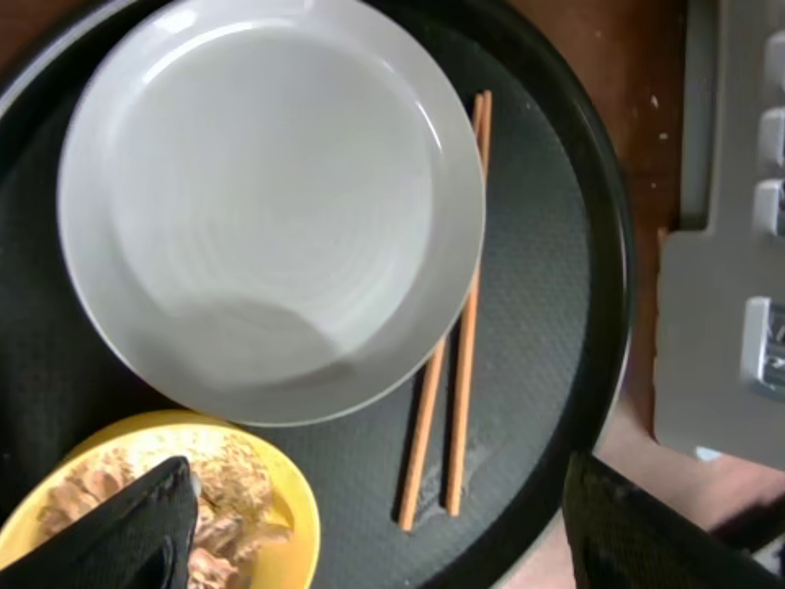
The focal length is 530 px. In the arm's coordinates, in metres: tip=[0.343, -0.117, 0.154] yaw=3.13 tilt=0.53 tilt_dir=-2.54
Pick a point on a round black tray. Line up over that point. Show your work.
Round black tray: pixel (17, 383)
Where the gripper would land: (226, 316)
Error right in the image ≈ -0.082 m
Error up in the image ≈ -0.021 m
Image right, in the arm's axes = (cos(yaw), sin(yaw)) = (cos(3.13), sin(3.13)) = (-1.000, 0.012)
Image up, in the arm's axes = (-sin(yaw), cos(yaw)) = (-0.012, -1.000)
Move = error right · image right + error up · image up = -0.082 · (-1.000, 0.012) + (-0.021) · (-0.012, -1.000) = (0.082, 0.020) m
New position = tip + move = (0.343, -0.117) + (0.082, 0.020) = (0.425, -0.097) m
Distance to move = √(0.082² + 0.020²) = 0.084 m
Already lined up (within 0.02 m)? 0.084 ≥ 0.02, so no
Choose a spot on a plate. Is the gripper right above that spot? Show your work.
Plate: pixel (272, 187)
Where the gripper would land: (226, 316)
Error right in the image ≈ 0.021 m
Error up in the image ≈ 0.058 m
Image right, in the arm's axes = (cos(yaw), sin(yaw)) = (cos(3.13), sin(3.13)) = (-1.000, 0.012)
Image up, in the arm's axes = (-sin(yaw), cos(yaw)) = (-0.012, -1.000)
Move = error right · image right + error up · image up = 0.021 · (-1.000, 0.012) + 0.058 · (-0.012, -1.000) = (-0.022, -0.058) m
New position = tip + move = (0.343, -0.117) + (-0.022, -0.058) = (0.321, -0.175) m
Distance to move = √((-0.022)² + (-0.058)²) = 0.062 m
Lined up (within 0.02 m)? 0.062 ≥ 0.02, so no
